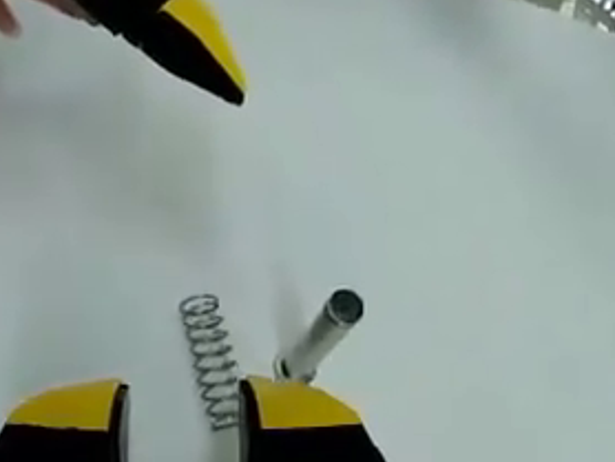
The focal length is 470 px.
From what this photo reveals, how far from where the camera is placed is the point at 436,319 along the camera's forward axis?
212mm

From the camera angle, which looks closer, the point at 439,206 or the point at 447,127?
the point at 439,206

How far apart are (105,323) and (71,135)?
0.361ft

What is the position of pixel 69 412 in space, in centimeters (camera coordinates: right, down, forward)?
(-4.7, 4.0, 8.5)

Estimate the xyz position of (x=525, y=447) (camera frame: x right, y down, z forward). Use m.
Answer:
(0.108, 0.099, 0.184)

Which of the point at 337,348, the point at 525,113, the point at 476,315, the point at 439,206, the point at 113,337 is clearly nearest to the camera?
the point at 113,337

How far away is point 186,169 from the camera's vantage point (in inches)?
8.86

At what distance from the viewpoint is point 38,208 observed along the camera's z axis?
0.19m

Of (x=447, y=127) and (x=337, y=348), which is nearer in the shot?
(x=337, y=348)

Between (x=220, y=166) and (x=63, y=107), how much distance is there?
9.8cm

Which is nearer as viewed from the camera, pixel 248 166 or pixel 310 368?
pixel 310 368

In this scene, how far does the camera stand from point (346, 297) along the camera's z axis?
0.444ft

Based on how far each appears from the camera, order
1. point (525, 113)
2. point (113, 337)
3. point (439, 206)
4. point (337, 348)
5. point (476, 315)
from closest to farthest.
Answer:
point (113, 337) → point (337, 348) → point (476, 315) → point (439, 206) → point (525, 113)

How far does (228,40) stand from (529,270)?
0.24 meters

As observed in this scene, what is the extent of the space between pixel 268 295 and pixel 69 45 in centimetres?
21.4

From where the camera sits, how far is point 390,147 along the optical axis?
0.27 metres

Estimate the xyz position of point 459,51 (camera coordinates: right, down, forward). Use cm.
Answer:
(14.2, -14.9, 37.9)

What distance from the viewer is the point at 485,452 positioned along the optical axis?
0.587ft

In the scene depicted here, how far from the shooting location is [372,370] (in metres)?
0.19

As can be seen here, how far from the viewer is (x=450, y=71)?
352 millimetres

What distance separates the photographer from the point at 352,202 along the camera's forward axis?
240mm

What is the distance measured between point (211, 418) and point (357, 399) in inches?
2.28

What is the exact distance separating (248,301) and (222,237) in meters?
0.03
